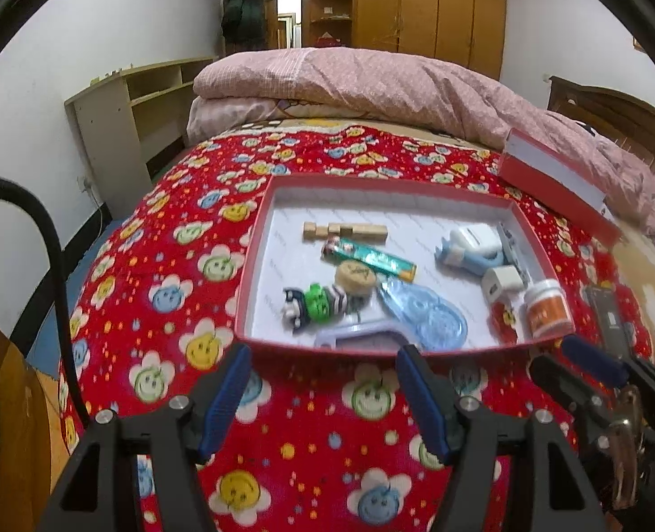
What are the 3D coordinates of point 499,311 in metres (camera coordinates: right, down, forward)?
(0.144, 0.036, 0.196)

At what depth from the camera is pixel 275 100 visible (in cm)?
63.5

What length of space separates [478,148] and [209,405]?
774mm

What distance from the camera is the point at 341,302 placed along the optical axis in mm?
193

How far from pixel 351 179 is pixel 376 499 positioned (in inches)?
10.70

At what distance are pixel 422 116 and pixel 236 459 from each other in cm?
78.0

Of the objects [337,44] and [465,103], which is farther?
[337,44]

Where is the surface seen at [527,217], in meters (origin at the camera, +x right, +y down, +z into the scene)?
(0.284, -0.071, 0.310)

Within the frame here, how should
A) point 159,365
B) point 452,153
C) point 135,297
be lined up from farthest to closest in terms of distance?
point 452,153
point 135,297
point 159,365

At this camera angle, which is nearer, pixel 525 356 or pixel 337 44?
pixel 525 356

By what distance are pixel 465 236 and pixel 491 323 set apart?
8.4cm

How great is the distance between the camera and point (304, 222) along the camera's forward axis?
0.808ft

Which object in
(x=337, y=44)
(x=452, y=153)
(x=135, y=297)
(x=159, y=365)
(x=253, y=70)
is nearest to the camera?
(x=159, y=365)

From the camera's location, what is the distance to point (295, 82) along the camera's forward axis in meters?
0.592

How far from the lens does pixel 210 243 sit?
240 mm

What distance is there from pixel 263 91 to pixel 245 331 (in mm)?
681

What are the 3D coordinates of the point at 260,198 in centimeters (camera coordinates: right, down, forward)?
(-7.4, -7.5, 29.2)

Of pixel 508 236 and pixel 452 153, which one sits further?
pixel 452 153

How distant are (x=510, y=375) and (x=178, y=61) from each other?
69.69 inches

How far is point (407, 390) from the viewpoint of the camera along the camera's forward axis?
10.0cm

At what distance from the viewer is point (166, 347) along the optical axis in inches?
6.95

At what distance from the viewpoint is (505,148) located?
401 mm

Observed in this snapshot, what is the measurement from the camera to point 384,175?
1.143ft
